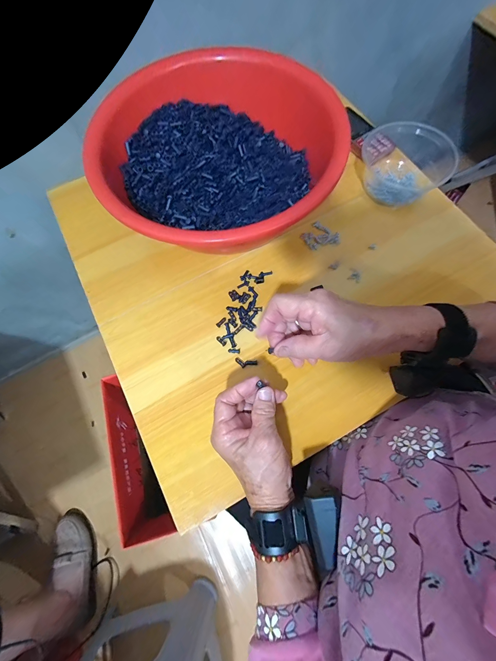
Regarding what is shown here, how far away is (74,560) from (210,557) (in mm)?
349

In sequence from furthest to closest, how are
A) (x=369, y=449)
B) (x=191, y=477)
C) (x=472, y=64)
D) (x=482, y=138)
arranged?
(x=482, y=138), (x=472, y=64), (x=191, y=477), (x=369, y=449)

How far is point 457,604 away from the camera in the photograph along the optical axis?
6.06 inches

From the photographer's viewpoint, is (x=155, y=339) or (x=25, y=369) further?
(x=25, y=369)

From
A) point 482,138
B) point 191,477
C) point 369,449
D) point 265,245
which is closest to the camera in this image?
point 369,449

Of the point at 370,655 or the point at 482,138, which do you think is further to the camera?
the point at 482,138

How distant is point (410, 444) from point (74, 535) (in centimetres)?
88.9

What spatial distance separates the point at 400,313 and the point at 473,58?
99.4 cm

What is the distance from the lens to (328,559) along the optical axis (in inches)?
9.83

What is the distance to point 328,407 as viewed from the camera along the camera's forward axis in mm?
356

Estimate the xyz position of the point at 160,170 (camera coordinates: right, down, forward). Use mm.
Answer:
(-130, -240, 397)

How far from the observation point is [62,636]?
610 millimetres

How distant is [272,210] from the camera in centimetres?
35.9

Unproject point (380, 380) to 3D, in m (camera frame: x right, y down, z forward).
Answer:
(0.179, 0.067, 0.357)

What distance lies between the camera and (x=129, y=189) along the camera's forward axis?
0.390 metres

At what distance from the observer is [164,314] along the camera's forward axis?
396 mm

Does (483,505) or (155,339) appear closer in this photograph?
(483,505)

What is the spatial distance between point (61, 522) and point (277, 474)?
79.1cm

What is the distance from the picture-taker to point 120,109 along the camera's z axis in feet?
1.264

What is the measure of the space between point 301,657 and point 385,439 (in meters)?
0.197

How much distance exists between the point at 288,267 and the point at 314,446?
0.258m

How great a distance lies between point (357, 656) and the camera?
17.9cm

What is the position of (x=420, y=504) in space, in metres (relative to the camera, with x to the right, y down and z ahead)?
(0.137, 0.138, 0.211)
